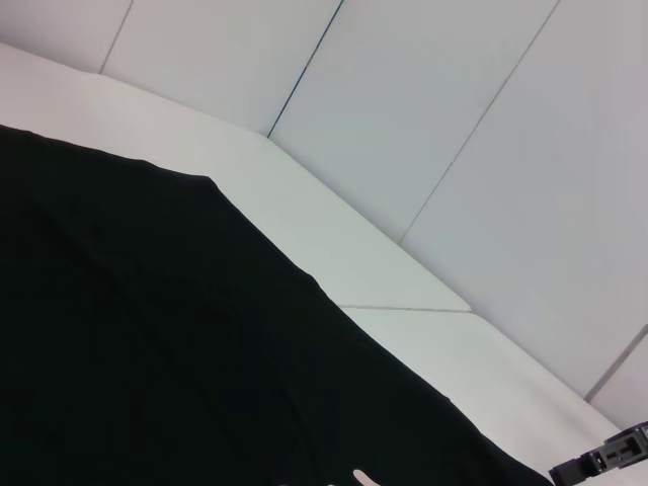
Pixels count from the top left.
Prompt: Can you tell how far point 459,441 is from the camera (mm)? Return JSON.
Response: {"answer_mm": 525}

Prompt: Which is farther out, point 390,56 or point 117,225? Return JSON.
Response: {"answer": "point 390,56"}

Prompt: Relative to the camera, is point 372,31 farther off than point 148,259? Return JSON.
Response: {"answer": true}

Prompt: what depth is point 98,442 at
(in mm) Return JSON.
Response: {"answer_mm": 320}

